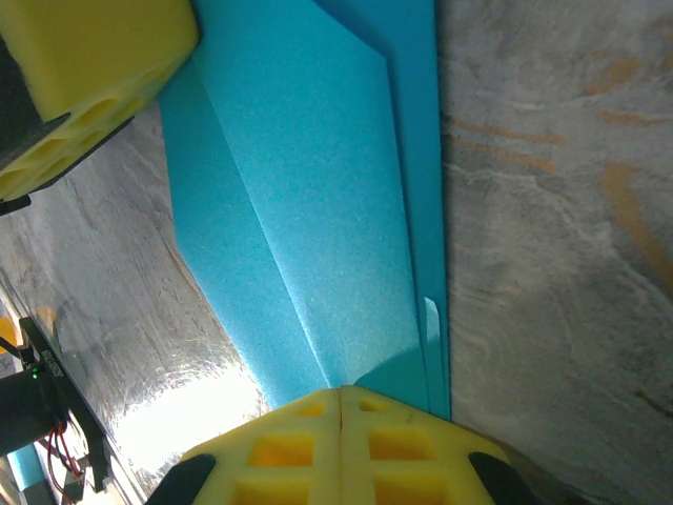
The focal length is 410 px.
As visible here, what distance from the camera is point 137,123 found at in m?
0.139

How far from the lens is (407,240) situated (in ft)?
0.235

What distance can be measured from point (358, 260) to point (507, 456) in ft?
0.141

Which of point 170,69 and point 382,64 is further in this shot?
point 170,69

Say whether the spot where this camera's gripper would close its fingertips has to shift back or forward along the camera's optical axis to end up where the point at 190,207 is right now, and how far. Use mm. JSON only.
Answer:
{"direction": "forward", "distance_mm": 30}

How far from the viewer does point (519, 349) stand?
6.3 centimetres

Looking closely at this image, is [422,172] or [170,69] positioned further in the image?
[170,69]

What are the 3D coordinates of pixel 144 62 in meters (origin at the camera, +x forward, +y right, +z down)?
(0.083, -0.040, -0.039)

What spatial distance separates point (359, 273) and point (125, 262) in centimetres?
13.9

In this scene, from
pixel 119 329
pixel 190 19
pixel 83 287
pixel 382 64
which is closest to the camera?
pixel 382 64

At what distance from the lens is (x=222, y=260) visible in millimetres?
118

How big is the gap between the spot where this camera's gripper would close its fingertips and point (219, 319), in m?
0.055

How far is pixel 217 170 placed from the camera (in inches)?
4.27

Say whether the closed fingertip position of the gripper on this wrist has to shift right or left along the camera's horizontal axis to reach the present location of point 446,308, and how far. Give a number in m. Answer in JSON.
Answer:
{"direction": "right", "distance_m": 0.018}

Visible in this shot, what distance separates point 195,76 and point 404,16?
0.062 meters

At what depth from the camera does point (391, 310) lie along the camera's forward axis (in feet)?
0.255

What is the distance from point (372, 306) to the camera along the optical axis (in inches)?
3.17

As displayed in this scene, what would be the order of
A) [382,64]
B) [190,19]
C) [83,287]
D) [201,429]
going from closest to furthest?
[382,64] → [190,19] → [201,429] → [83,287]

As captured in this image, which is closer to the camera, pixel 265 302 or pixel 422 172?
pixel 422 172

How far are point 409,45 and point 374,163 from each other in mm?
19

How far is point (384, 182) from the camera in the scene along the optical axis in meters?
0.071

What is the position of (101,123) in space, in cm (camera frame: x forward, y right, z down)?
(9.7, -5.6, -3.1)

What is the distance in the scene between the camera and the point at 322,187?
0.082 meters

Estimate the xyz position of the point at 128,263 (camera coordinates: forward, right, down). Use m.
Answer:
(0.177, -0.091, 0.005)

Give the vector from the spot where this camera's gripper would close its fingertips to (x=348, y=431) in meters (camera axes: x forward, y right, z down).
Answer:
(-0.023, 0.001, -0.005)

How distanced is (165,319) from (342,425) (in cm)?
11.4

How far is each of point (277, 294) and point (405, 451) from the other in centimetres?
4.8
